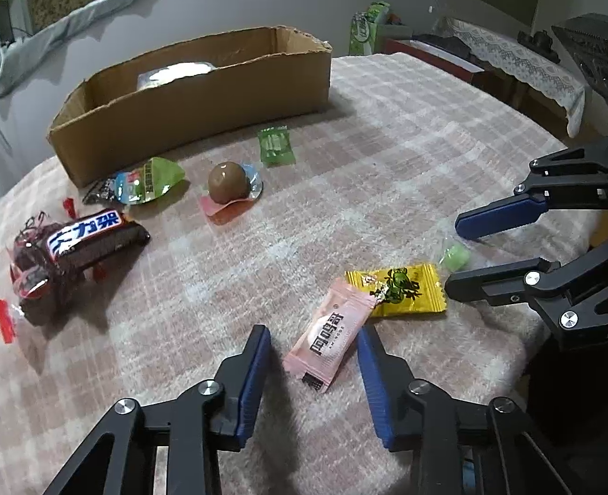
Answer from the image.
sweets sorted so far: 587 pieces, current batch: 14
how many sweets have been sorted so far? 587 pieces
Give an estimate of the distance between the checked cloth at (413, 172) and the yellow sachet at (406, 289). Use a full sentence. The distance of the checked cloth at (413, 172) from the yellow sachet at (406, 289) is about 10.6 centimetres.
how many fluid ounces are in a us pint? 16 fluid ounces
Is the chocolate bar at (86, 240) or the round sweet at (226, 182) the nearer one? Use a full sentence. Of the chocolate bar at (86, 240) and the round sweet at (226, 182), the lower depth value goes to the chocolate bar.
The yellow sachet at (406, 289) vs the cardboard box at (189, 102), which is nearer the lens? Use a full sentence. The nearer to the camera, of the yellow sachet at (406, 289) and the cardboard box at (189, 102), is the yellow sachet.
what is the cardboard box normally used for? storing or carrying things
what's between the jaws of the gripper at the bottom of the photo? a pink wrapped packet
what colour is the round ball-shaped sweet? brown
